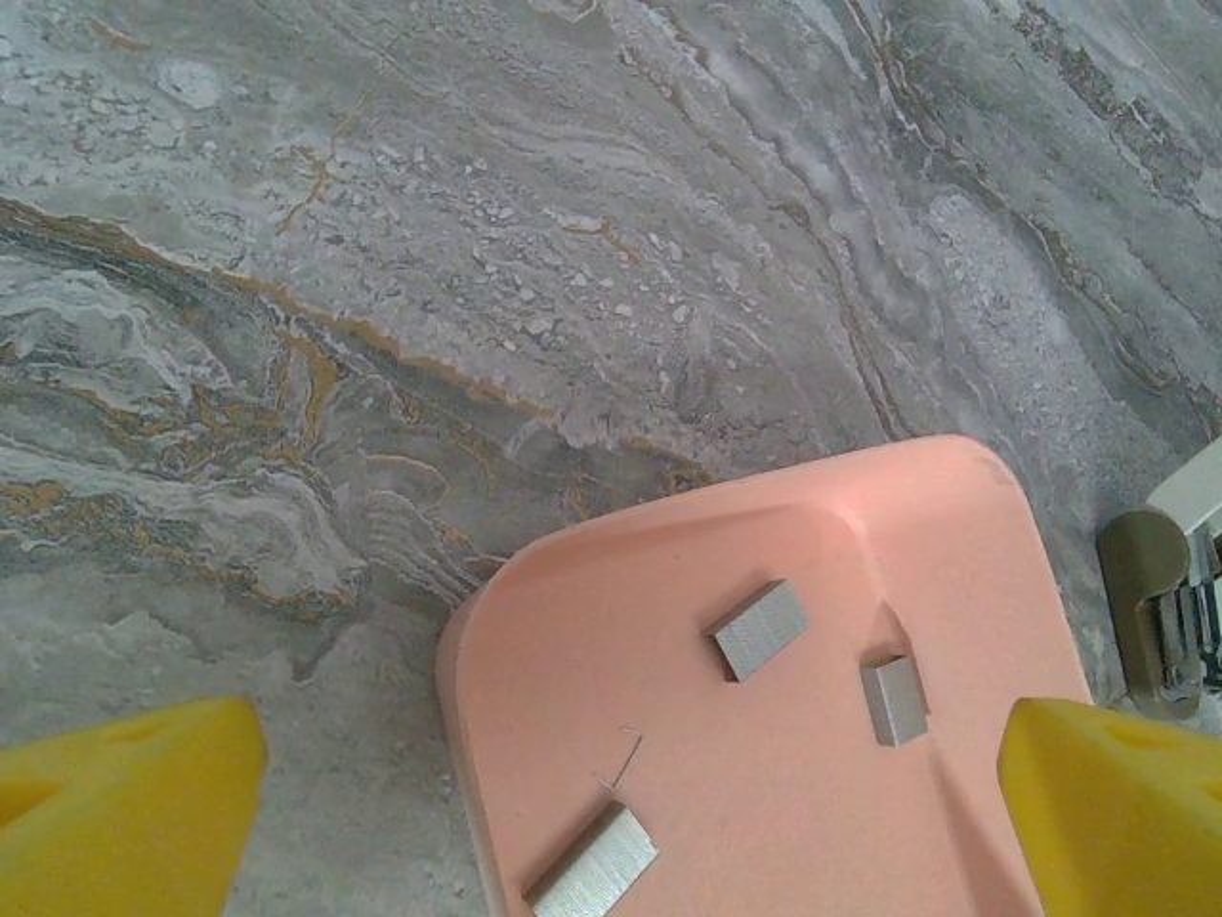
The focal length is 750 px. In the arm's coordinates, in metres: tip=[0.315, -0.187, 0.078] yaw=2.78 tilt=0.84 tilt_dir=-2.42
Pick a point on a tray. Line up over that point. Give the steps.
Tray: pixel (611, 631)
Where the gripper would land: (487, 716)
Offset right in the image ≈ 0.027 m
Offset up in the image ≈ 0.018 m
Image right, in the arm's axes = (cos(yaw), sin(yaw)) = (cos(2.78), sin(2.78)) = (-0.935, 0.354)
Image up, in the arm's axes = (-sin(yaw), cos(yaw)) = (-0.354, -0.935)
Move = offset right × image right + offset up × image up = 0.027 × (-0.935, 0.354) + 0.018 × (-0.354, -0.935) = (-0.032, -0.007) m
Target = tip + move = (0.315, -0.187) + (-0.032, -0.007) = (0.283, -0.194) m
Distance to move = √((-0.032)² + (-0.007)²) = 0.033 m
Already lined up (within 0.02 m)? 0.033 ≥ 0.02, so no
